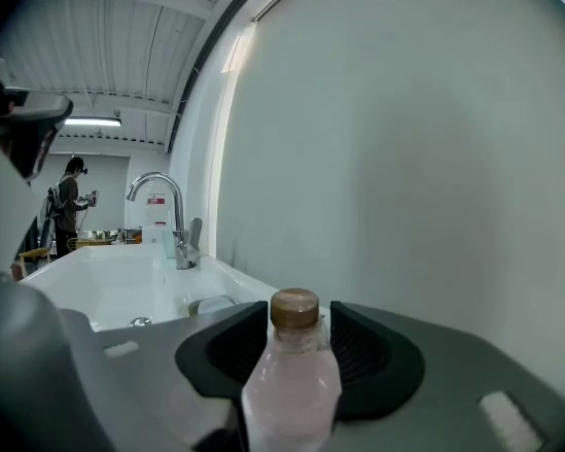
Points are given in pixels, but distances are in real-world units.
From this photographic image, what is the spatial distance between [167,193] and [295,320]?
185.0cm

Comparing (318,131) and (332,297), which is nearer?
(332,297)

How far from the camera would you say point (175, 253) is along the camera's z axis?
1.335 feet

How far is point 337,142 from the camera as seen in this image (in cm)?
29.6

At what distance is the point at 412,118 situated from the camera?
18.2cm

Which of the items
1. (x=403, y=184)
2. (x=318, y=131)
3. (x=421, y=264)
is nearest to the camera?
(x=421, y=264)

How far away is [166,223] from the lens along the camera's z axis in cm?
143.9

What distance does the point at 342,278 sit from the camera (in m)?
0.287

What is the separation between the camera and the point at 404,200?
8.01 inches

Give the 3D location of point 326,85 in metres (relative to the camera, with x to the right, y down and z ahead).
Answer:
(0.105, -0.360, 0.306)

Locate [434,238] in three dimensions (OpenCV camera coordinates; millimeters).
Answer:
(226, 19, 169)

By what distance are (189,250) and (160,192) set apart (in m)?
1.465

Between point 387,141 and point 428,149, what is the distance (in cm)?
7.3

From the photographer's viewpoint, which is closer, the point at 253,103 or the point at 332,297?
the point at 332,297

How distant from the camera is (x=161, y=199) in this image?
54.72 inches

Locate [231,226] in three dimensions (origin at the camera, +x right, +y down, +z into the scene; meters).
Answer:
(-0.218, 0.000, 0.645)

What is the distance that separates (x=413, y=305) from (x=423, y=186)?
194mm

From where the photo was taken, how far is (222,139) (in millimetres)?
715

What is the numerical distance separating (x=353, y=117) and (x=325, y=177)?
143 millimetres

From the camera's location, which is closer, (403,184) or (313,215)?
(403,184)

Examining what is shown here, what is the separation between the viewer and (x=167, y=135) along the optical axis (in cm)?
265.8

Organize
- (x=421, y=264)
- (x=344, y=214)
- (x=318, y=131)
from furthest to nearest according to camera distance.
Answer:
(x=318, y=131)
(x=344, y=214)
(x=421, y=264)
